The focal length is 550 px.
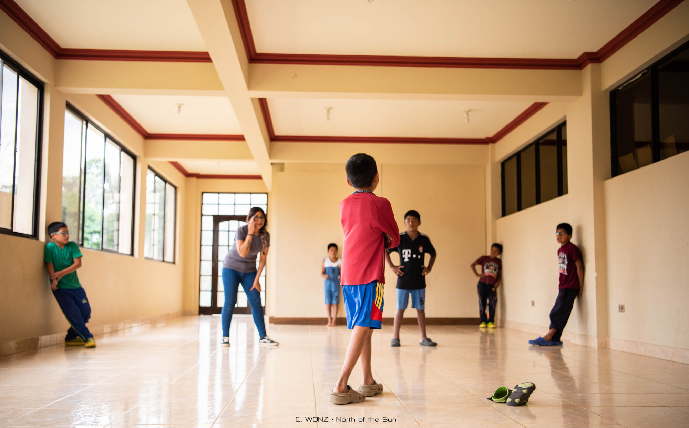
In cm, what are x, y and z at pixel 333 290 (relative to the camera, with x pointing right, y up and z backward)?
(-16, -119, -855)

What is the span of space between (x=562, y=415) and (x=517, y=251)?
5.61 m

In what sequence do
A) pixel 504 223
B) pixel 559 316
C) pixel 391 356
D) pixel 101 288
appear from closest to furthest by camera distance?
pixel 391 356 → pixel 559 316 → pixel 101 288 → pixel 504 223

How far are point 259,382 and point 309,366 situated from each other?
77 cm

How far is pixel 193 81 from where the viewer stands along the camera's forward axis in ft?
18.4

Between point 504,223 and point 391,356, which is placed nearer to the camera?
point 391,356

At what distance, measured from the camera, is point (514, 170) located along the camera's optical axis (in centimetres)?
826

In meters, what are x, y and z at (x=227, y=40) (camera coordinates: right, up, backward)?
(-0.95, 1.41, -4.44)

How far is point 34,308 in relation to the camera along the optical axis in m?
5.16

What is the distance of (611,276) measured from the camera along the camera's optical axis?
5.39 meters

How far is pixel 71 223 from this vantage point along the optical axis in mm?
6406

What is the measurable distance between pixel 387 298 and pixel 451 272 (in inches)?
44.3

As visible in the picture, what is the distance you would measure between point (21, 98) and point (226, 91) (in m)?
1.91

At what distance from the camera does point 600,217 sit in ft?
18.2

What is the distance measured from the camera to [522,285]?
7.62 m

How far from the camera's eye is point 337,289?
337 inches

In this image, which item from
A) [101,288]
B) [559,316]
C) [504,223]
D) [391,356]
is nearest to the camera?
[391,356]

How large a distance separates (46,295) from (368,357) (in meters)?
4.04

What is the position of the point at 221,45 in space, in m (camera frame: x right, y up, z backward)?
(-1.02, 1.39, -4.54)

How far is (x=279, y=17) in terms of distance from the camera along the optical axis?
15.8 ft

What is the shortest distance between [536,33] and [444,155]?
3780 mm

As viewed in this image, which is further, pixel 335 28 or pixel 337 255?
pixel 337 255

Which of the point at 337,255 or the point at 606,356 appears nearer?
the point at 606,356
